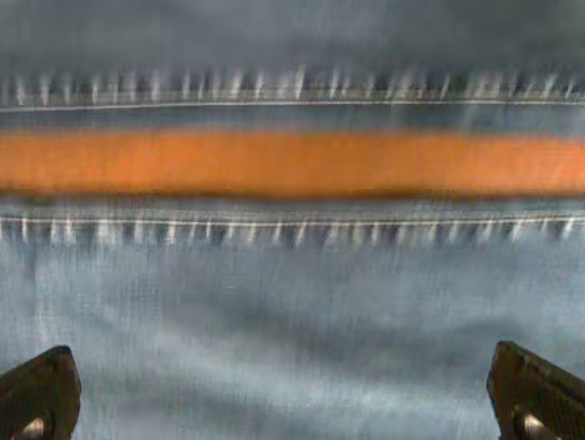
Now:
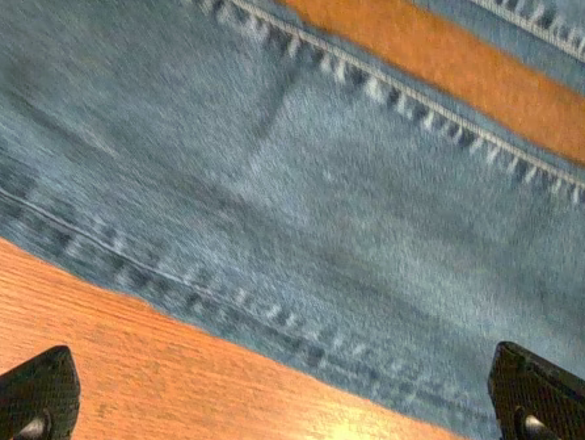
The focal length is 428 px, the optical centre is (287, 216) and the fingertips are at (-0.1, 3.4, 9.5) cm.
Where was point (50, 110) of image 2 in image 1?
out of view
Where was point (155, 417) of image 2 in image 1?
out of view
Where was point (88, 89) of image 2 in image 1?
out of view
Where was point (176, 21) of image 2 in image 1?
out of view
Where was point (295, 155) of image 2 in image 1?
[72, 313]
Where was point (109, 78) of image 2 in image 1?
out of view
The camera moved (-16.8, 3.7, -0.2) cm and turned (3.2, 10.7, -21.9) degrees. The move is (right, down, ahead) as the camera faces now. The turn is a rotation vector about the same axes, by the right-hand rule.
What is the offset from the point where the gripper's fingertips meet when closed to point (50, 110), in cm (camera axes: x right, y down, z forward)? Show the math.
In image 1: out of view, so can't triangulate
Estimated depth: about 17.4 cm
Right of the camera = (x - centre x) * depth / focal length = (50 - 287) * 17.4 / 428 = -9.6 cm
Down from the camera = (y - centre y) * depth / focal length = (110 - 216) * 17.4 / 428 = -4.3 cm
From the fingertips = (right, down, depth) - fingertips = (-9.6, -4.3, 17.4) - (-0.1, 3.4, 9.5) = (-9.5, -7.7, 7.9) cm
Would the fingertips close on that exact spot? no
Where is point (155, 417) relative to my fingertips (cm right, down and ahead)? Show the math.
In image 1: out of view, so can't triangulate
Estimated depth: about 18.8 cm
Right of the camera = (x - centre x) * depth / focal length = (155 - 287) * 18.8 / 428 = -5.8 cm
Down from the camera = (y - centre y) * depth / focal length = (417 - 216) * 18.8 / 428 = 8.8 cm
From the fingertips = (right, down, depth) - fingertips = (-5.8, 8.8, 18.8) - (-0.1, 3.4, 9.5) = (-5.7, 5.4, 9.3) cm
Would the fingertips close on that exact spot? no
